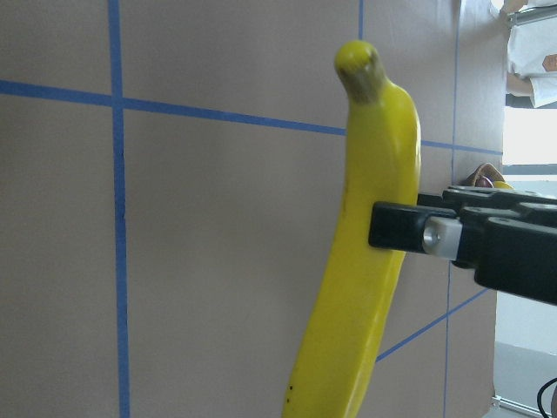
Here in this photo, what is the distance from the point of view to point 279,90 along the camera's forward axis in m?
0.503

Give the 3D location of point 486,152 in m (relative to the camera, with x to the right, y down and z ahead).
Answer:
(0.558, -0.155, 1.085)

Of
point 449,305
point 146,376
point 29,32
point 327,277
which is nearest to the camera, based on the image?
point 327,277

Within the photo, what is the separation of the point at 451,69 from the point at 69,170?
823 millimetres

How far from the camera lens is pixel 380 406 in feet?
2.442

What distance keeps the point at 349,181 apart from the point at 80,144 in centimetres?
24.1

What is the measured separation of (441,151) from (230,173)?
58.8 cm

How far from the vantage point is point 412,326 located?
0.824m

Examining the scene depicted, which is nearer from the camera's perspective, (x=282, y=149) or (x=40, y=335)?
(x=40, y=335)

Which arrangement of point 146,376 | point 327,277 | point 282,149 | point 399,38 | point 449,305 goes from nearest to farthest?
1. point 327,277
2. point 146,376
3. point 282,149
4. point 399,38
5. point 449,305

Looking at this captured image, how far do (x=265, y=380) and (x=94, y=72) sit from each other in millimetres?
402

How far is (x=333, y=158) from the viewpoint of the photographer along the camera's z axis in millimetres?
593

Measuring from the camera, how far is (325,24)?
558 millimetres

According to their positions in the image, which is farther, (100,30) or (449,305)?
(449,305)

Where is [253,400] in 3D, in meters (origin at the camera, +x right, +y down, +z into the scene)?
(-0.031, 0.237, 0.505)

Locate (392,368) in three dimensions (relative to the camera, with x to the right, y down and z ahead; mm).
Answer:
(215, 300, 766)

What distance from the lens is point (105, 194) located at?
0.354 metres

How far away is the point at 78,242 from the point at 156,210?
0.250ft

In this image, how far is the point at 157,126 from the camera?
38.7cm

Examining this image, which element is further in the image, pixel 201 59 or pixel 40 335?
pixel 201 59

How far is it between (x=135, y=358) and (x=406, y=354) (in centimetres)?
59.6

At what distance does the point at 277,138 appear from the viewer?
0.505 metres

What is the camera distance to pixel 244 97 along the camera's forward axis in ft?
1.518
